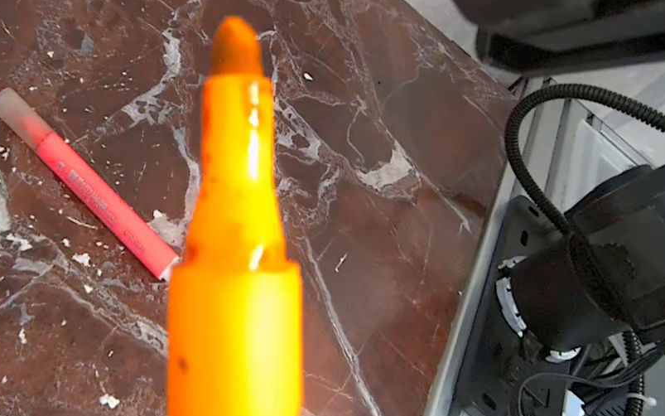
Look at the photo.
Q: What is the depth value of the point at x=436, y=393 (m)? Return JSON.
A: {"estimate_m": 0.365}
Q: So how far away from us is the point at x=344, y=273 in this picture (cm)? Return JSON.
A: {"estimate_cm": 37.0}
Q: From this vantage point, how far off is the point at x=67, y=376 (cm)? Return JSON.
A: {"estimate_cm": 24.8}
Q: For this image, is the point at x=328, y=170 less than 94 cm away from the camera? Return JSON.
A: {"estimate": true}
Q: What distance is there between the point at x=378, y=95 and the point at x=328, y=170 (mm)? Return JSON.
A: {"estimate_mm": 106}
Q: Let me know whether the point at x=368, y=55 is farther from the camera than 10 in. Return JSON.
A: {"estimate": true}
